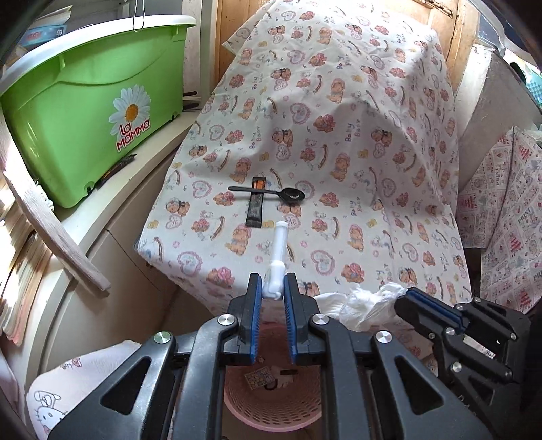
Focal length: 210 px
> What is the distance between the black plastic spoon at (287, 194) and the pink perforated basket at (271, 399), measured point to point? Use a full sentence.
As the crow flies, the black plastic spoon at (287, 194) to the pink perforated basket at (271, 399) is 548 mm.
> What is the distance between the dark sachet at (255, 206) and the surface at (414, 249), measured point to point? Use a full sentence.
As the crow flies, the dark sachet at (255, 206) to the surface at (414, 249) is 273 mm.
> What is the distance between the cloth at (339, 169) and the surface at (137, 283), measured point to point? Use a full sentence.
As the crow flies, the cloth at (339, 169) to the surface at (137, 283) is 469 mm.
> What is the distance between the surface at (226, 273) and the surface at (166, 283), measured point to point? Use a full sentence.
As the crow flies, the surface at (226, 273) to the surface at (166, 283) is 391 mm.
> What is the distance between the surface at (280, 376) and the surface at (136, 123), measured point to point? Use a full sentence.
As the crow flies, the surface at (280, 376) to the surface at (136, 123) is 718 mm.
